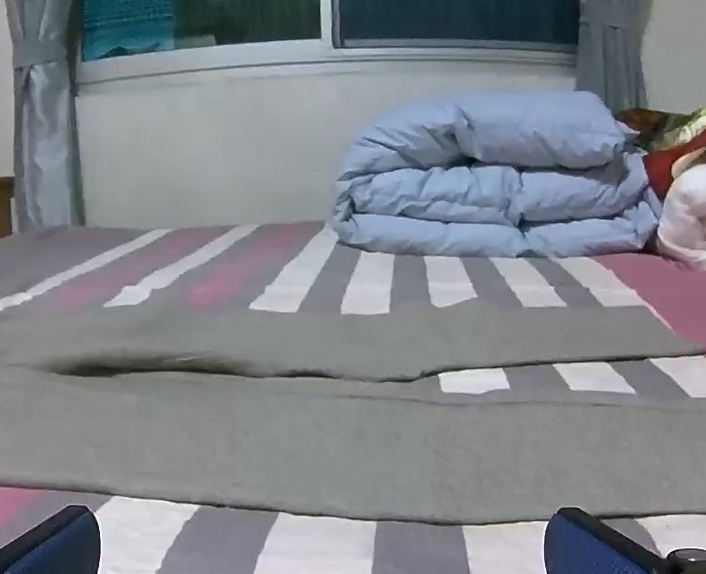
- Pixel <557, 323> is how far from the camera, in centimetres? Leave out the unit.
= 67.6
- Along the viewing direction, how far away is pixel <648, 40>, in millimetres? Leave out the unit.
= 1851
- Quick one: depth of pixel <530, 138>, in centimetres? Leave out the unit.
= 103.0
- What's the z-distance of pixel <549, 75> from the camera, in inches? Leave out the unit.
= 75.6
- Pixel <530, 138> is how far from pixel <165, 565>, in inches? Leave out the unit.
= 35.4
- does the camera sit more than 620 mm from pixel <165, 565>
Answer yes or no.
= no
